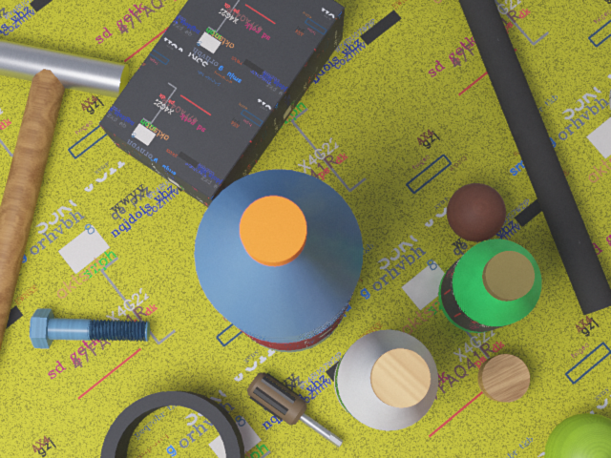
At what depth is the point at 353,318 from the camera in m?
0.774

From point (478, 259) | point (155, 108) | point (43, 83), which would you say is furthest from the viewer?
point (43, 83)

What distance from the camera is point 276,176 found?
0.541 m

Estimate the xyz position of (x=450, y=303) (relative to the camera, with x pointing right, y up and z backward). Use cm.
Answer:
(10.0, -5.2, -72.5)

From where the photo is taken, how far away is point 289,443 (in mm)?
760

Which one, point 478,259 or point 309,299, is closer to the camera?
point 309,299

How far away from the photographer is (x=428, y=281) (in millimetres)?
777

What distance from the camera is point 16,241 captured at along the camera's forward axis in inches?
29.97

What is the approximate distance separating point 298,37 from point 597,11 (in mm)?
243

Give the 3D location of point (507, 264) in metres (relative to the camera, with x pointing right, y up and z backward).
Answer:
(0.124, -0.022, -0.644)

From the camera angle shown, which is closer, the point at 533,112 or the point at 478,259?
the point at 478,259

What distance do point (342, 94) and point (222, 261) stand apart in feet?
1.032

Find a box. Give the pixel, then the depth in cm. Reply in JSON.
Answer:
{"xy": [221, 88], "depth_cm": 72.8}

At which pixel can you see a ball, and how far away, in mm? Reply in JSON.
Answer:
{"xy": [475, 212], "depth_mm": 742}

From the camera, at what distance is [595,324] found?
77.1 centimetres

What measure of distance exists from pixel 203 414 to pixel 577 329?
0.916 ft

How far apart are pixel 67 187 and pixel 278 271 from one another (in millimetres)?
344

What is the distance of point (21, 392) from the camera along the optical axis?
767mm

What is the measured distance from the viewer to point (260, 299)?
514mm
